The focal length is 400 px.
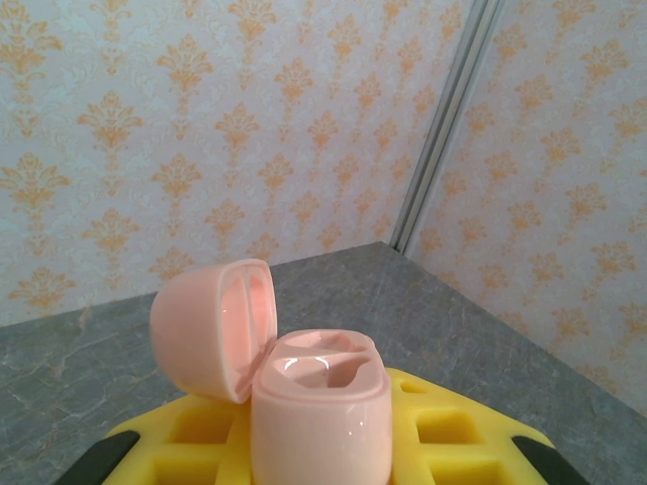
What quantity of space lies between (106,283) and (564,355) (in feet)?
2.284

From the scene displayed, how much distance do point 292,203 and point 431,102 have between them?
32.1 centimetres

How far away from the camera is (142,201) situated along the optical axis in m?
0.454

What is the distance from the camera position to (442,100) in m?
0.716

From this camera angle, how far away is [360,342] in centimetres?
7.8

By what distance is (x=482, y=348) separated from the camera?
0.581 meters

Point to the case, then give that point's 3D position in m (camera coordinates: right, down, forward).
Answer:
[318, 409], at (0.000, 0.022, 0.052)

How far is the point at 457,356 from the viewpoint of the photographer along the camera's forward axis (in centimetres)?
55.0

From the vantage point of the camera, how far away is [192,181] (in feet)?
1.584

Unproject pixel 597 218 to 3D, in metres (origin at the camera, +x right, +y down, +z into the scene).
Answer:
(0.417, -0.037, 0.588)

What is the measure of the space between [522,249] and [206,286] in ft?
2.352

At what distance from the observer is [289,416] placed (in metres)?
0.053

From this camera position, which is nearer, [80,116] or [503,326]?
[80,116]

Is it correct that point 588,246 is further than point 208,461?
Yes

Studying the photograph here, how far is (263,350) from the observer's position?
79mm

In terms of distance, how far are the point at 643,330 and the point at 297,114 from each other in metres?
0.580

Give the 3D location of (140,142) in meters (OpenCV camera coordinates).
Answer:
(-0.190, -0.107, 0.421)
